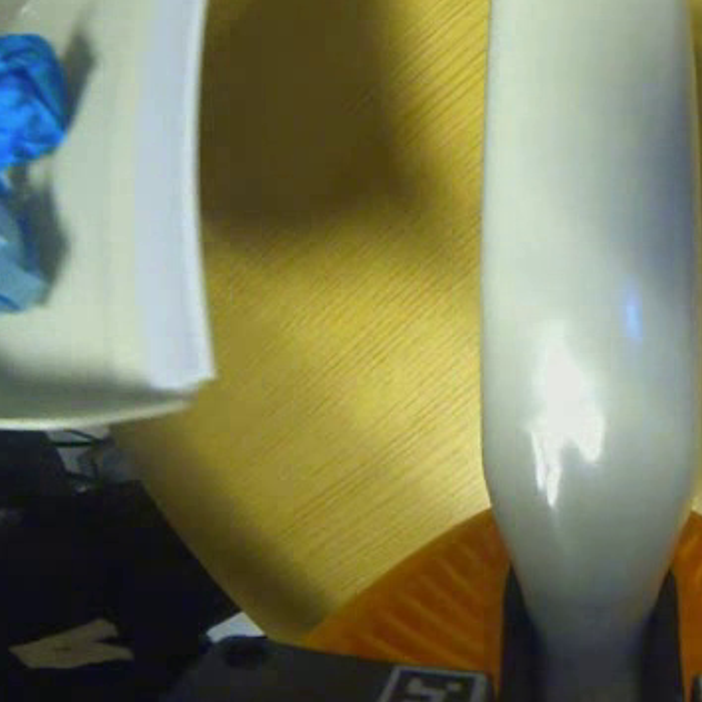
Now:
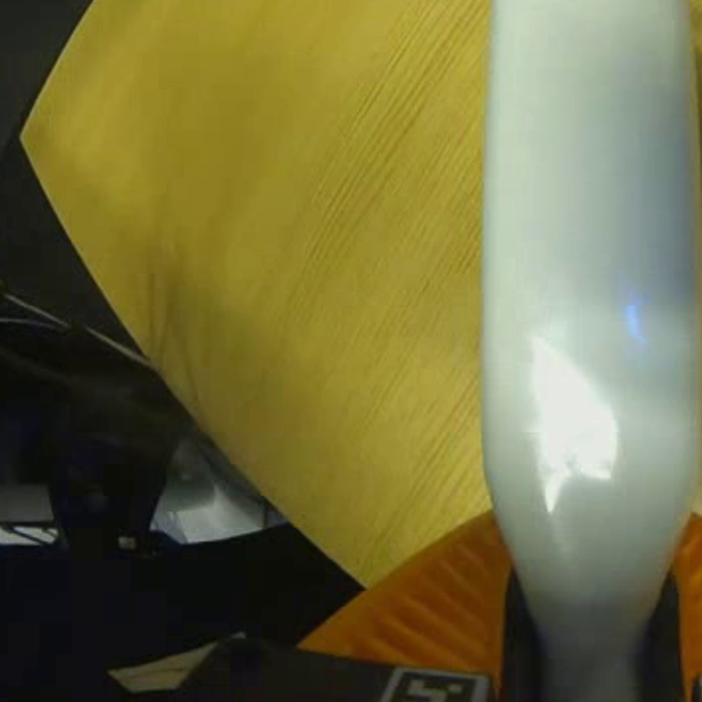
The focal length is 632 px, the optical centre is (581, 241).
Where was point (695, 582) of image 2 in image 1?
on the gripper
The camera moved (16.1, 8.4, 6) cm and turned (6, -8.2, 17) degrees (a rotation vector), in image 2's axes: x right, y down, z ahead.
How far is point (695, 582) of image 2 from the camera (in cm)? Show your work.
Match in image 1: it moves with the camera, so can't triangulate
Estimated depth ≈ 9.7 cm
